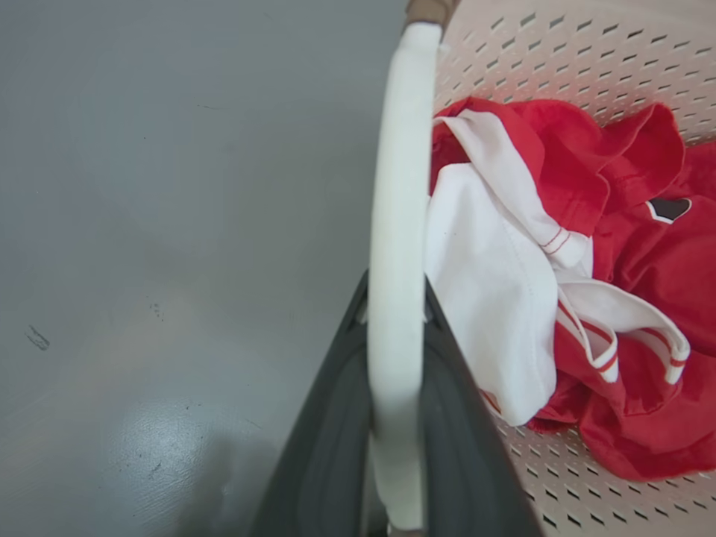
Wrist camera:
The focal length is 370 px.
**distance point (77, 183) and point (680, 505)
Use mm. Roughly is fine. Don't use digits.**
Four hundred ninety-three millimetres

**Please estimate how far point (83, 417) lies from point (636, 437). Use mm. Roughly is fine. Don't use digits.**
Four hundred millimetres

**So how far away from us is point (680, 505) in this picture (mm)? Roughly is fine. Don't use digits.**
One hundred sixty-two millimetres

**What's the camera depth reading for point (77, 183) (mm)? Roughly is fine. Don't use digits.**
Three hundred forty-one millimetres

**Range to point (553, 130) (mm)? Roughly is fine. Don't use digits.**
One hundred seventy-three millimetres

